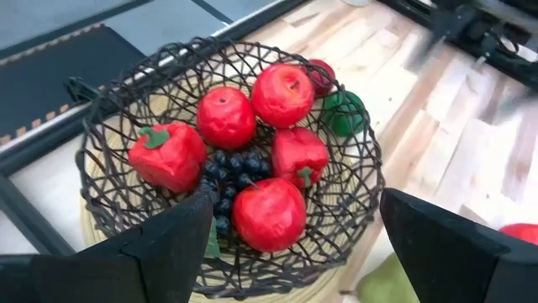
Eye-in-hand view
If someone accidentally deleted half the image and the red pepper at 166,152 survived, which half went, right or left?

right

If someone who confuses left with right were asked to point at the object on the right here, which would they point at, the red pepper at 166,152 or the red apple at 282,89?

the red pepper

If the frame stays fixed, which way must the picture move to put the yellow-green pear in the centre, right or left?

left

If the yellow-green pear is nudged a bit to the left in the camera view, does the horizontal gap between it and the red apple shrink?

yes

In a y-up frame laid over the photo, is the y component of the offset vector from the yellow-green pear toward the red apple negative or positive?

positive

